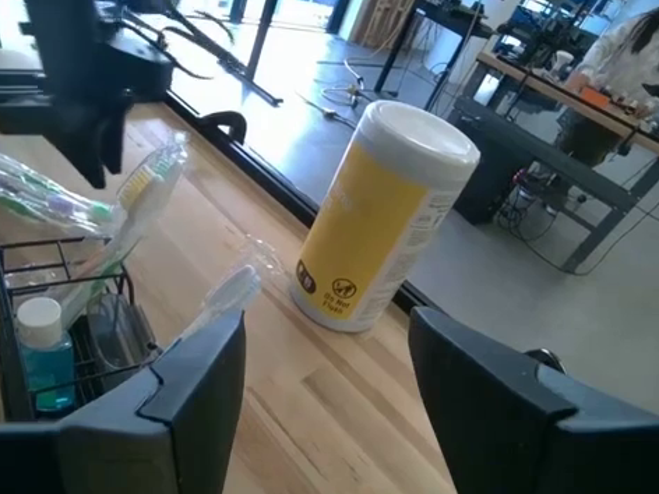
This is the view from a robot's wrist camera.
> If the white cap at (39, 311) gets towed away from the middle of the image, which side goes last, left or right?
right
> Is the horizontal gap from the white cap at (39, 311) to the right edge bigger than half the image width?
yes
